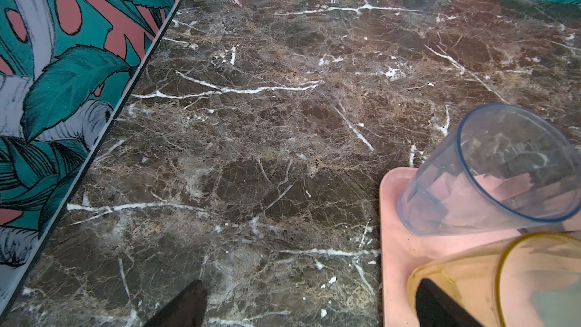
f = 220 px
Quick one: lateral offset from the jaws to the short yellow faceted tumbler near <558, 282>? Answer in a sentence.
For the fingers to line up with the short yellow faceted tumbler near <558, 282>, the hand should shift 6.6 inches right.

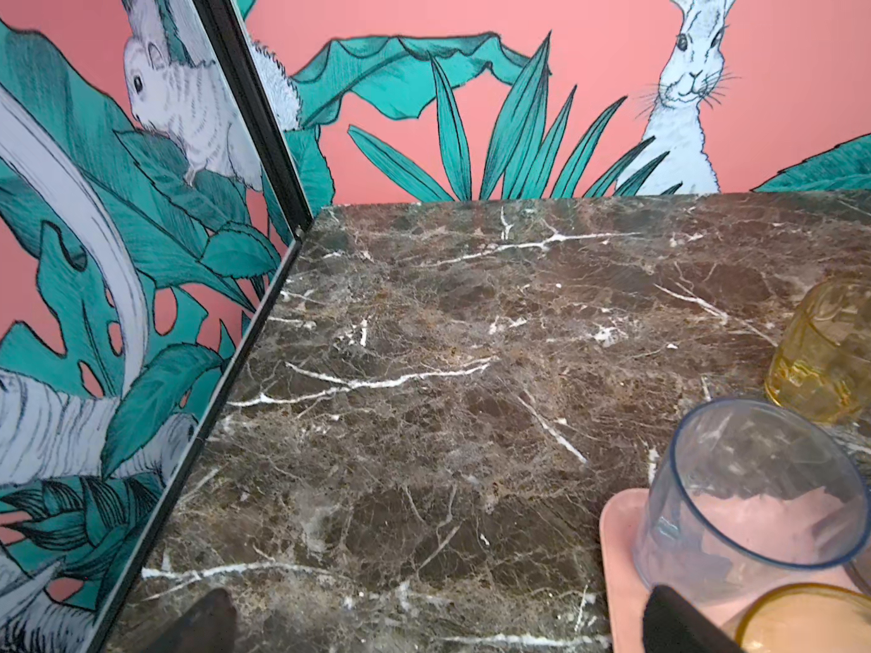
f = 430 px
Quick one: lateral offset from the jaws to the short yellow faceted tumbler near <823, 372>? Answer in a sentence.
For the fingers to line up with the short yellow faceted tumbler near <823, 372>, the hand should shift 12.0 inches right.

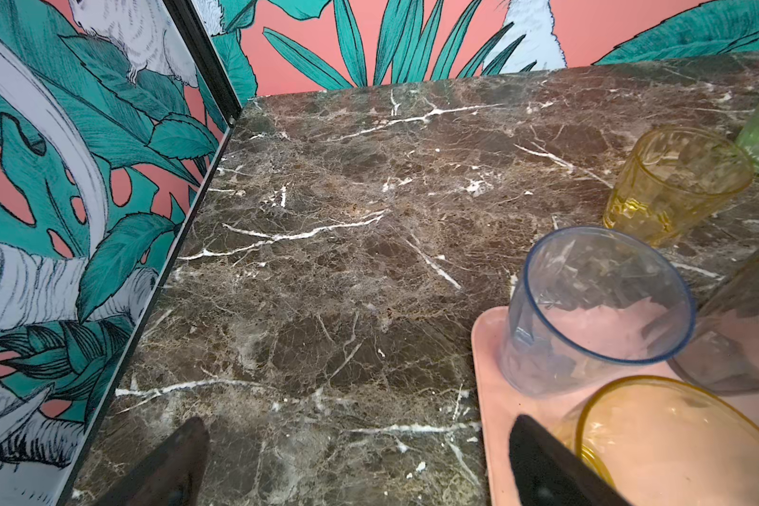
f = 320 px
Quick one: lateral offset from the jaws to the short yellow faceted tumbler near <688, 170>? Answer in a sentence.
For the fingers to line up with the short yellow faceted tumbler near <688, 170>, the hand should shift 13.3 inches right.

